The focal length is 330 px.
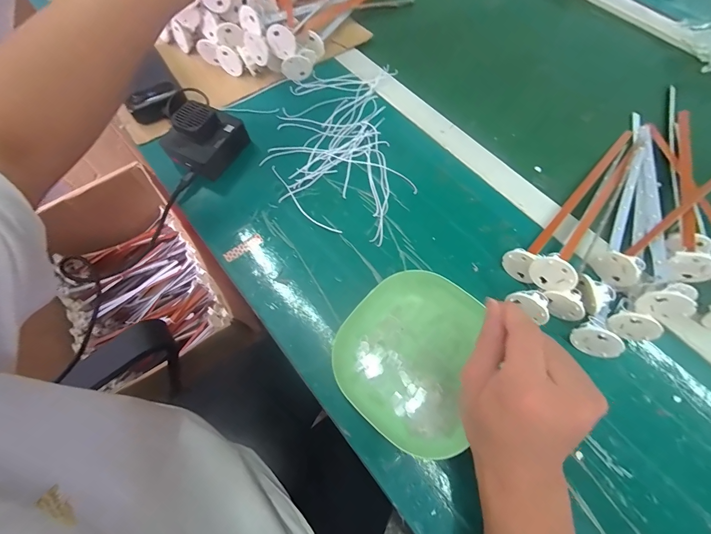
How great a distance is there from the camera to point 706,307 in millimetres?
316

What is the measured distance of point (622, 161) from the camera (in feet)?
1.35

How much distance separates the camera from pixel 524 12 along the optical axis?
58.8cm

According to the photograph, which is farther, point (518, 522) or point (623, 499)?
point (623, 499)

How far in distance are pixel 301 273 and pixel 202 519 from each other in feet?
0.82

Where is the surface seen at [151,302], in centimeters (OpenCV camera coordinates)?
(-63.5, 11.0, 103.6)

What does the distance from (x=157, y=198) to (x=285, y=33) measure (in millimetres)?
835

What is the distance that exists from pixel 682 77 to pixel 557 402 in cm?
60.2

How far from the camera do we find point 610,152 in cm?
42.2

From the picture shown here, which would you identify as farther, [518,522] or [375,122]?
[375,122]

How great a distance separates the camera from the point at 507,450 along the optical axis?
0.21 meters

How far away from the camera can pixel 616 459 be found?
279 millimetres

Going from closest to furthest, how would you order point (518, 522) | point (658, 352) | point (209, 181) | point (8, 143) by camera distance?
point (518, 522) → point (8, 143) → point (658, 352) → point (209, 181)

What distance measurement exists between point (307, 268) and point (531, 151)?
1.076 feet

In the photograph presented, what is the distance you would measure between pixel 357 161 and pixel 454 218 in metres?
0.14

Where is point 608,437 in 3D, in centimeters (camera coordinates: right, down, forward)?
(21.8, 14.7, 28.6)

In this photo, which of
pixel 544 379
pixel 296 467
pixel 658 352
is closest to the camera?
pixel 544 379

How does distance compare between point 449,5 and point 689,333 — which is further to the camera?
point 449,5

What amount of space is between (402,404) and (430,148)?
0.30m

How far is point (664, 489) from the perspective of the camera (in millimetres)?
268

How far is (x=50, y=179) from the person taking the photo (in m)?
0.29

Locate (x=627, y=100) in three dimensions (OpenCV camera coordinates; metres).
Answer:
(0.390, -0.237, 0.476)

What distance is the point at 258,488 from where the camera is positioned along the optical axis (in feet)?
1.26
